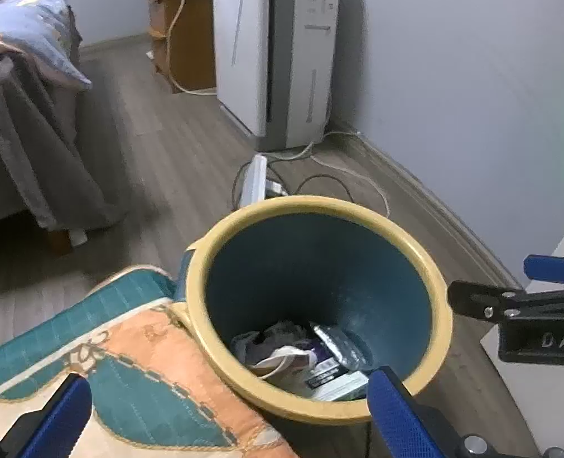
The vector from the silver foil pouch near column 339, row 345 to the spot at pixel column 96, row 278 has a length of 480 mm.
The z-distance from the camera to the white air purifier near column 275, row 49 is 812 mm.
Measured in 3D, the distance from the white air purifier near column 275, row 49 to the spot at pixel column 318, row 385 is 783 mm.
The spot at pixel column 104, row 61 sits 1962 mm from the camera.
The Euclidean distance from the spot at pixel column 83, row 404 to the spot at pixel column 12, row 114 measures 554 mm.
The camera's distance to the spot at pixel column 318, row 385 comes out to 387 mm.
The silver foil pouch near column 339, row 345 appears at a camera distance of 435 mm.
